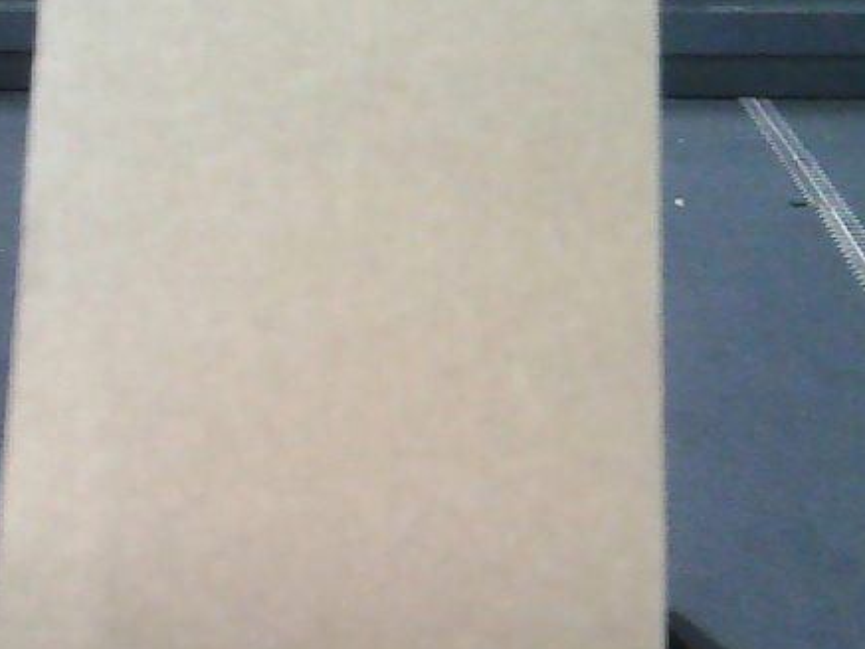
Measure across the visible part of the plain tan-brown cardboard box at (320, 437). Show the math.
Physical size ≈ 5.5 cm
Endpoints: (8, 437), (658, 437)
Size in pixels = 658 - 8 = 650 px
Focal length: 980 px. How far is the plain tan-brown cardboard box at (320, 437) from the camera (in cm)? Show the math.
Depth = focal length · physical size / size in pixels = 980 · 5.5 / 650 = 8.3 cm
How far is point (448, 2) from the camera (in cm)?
8.9
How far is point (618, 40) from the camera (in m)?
0.088
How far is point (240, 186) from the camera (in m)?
0.086
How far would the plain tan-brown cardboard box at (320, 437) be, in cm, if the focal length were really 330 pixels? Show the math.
Depth = focal length · physical size / size in pixels = 330 · 5.5 / 650 = 2.8 cm
